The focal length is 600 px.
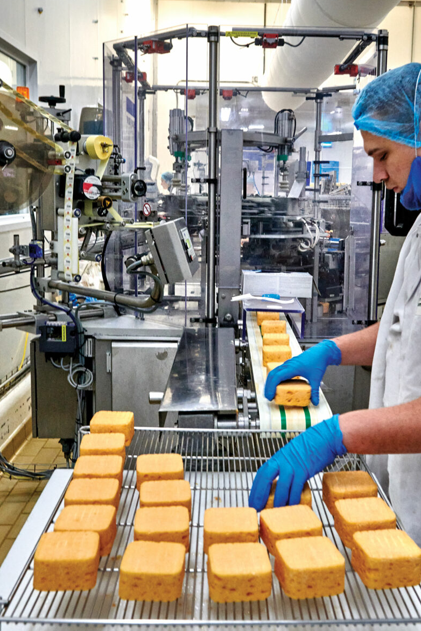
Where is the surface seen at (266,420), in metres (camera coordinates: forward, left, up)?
(1.65, -0.16, -0.29)

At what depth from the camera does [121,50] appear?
3570 mm

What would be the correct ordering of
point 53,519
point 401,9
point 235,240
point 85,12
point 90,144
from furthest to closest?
point 401,9
point 85,12
point 235,240
point 90,144
point 53,519

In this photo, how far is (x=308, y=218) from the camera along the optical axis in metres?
3.52

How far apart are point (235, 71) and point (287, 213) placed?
2.35 meters

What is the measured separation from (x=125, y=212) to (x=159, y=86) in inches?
39.3

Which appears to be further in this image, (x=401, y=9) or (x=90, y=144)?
(x=401, y=9)

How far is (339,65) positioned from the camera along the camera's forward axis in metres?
3.62

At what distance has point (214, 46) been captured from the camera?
3133 mm

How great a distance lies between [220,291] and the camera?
3.20m

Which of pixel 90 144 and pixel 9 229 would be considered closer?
pixel 90 144

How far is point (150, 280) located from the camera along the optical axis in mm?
3584

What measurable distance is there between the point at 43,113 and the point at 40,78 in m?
1.84

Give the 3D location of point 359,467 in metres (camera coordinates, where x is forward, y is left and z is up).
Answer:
(1.30, -0.32, -0.33)

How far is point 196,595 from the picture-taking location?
0.92m

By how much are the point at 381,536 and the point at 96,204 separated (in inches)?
86.1

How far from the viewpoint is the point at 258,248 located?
3426 millimetres

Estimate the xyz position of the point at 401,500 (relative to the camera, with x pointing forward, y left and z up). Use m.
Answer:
(1.32, -0.42, -0.41)

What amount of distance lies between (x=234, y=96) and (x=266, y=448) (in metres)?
2.57

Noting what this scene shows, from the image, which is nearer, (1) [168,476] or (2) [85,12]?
(1) [168,476]

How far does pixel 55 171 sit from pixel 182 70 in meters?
1.16

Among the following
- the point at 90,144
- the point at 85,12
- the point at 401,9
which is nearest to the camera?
the point at 90,144

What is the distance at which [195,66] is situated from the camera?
3.14 m
